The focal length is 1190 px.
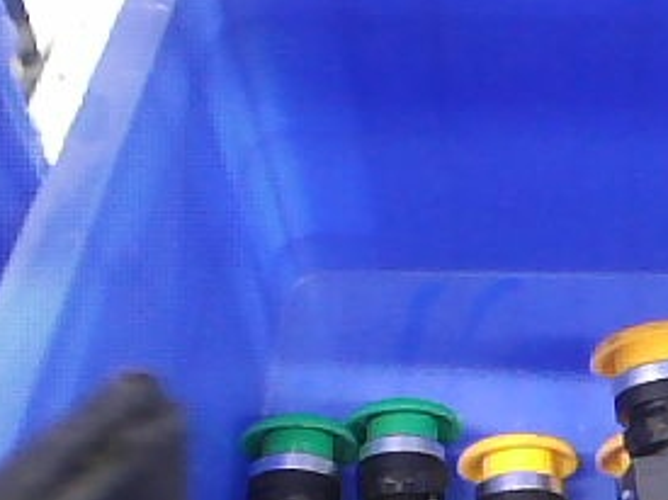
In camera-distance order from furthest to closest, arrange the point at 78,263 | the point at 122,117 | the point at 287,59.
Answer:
1. the point at 287,59
2. the point at 122,117
3. the point at 78,263

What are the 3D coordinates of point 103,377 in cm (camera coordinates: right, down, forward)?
(-5.3, 3.0, 29.5)

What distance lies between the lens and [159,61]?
0.33 metres

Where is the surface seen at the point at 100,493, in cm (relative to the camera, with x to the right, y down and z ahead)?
(-1.7, 1.8, 9.6)

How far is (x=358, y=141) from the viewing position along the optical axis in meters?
0.40

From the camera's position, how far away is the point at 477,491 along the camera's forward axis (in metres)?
0.38

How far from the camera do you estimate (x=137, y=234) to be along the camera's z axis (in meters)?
0.31

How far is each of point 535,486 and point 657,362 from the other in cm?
5.5

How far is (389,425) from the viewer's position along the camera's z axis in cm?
38.8

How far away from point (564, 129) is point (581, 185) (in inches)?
1.15

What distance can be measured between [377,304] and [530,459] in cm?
10.3

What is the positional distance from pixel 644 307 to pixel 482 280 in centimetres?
6.2

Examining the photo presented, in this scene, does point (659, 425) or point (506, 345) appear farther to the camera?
point (506, 345)

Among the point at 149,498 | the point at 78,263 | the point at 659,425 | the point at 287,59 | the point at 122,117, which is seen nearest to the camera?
the point at 149,498

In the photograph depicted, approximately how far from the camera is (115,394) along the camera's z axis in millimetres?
106

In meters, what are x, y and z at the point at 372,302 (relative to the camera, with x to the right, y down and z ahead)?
(0.015, 0.020, 0.455)

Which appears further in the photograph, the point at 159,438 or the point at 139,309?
the point at 139,309

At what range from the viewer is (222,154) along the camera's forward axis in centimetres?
38.0

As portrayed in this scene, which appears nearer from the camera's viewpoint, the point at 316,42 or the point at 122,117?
the point at 122,117

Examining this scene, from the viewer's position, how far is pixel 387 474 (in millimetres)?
379

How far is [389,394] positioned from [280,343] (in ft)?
0.15

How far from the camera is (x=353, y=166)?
41.2 centimetres

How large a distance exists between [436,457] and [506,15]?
0.14 meters
